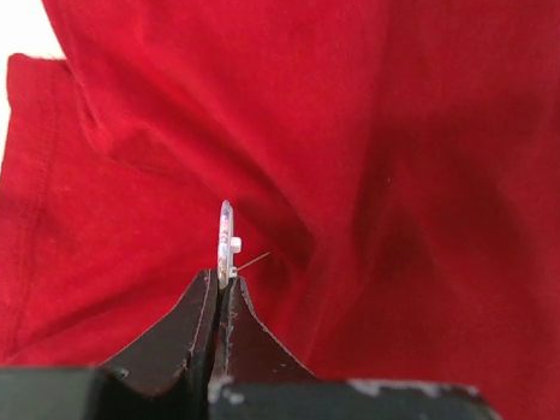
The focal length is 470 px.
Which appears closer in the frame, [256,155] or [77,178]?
[256,155]

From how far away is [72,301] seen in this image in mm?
213

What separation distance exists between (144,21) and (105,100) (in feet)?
0.121

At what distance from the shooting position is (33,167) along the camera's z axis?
0.207 meters

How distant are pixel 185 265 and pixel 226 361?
0.132 m

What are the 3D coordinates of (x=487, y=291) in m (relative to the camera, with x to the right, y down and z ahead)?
(0.082, 0.033, 0.193)

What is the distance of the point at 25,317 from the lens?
217 millimetres

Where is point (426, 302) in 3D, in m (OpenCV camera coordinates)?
(0.059, 0.038, 0.197)

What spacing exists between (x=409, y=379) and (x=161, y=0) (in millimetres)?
188

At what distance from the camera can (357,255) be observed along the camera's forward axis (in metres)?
0.194

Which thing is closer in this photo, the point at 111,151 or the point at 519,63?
the point at 519,63

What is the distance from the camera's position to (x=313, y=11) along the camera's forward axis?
0.608ft

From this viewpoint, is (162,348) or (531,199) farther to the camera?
(531,199)

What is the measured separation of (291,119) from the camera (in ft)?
0.607

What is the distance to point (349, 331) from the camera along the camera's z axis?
0.659 ft

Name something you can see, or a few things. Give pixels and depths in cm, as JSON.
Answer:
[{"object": "brooch", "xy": [226, 244], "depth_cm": 14.0}]

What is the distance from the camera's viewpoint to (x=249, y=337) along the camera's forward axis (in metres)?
0.092

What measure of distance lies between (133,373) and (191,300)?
4.4cm
